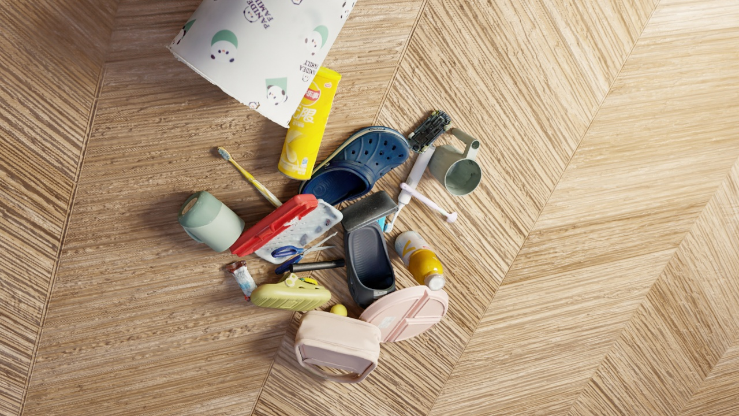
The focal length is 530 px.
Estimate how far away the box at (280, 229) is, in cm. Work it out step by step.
Edge pixels: (241, 256), (322, 199)
Actual size across the view ≈ 20.1 cm
Size in the image = sqrt((322 - 241)^2 + (256 - 199)^2) = 99 px
Distance from the camera = focal length * actual size / size in the image = 530 * 20.1 / 99 = 107.6 cm
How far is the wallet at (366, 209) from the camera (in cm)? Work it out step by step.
Edge pixels: (341, 222), (392, 199)
Actual size across the view ≈ 11.8 cm
Size in the image = sqrt((392 - 341)^2 + (222 - 199)^2) = 56 px
Distance from the camera = focal length * actual size / size in the image = 530 * 11.8 / 56 = 111.7 cm
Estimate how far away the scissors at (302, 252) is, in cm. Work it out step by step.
Edge pixels: (275, 272), (336, 231)
Actual size across the view ≈ 15.9 cm
Size in the image = sqrt((336 - 275)^2 + (272 - 231)^2) = 73 px
Distance from the camera = focal length * actual size / size in the image = 530 * 15.9 / 73 = 115.4 cm
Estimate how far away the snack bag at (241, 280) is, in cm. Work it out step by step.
Edge pixels: (227, 264), (249, 300)
Actual size across the view ≈ 9.1 cm
Size in the image = sqrt((249 - 227)^2 + (300 - 264)^2) = 42 px
Distance from the camera = focal length * actual size / size in the image = 530 * 9.1 / 42 = 114.8 cm
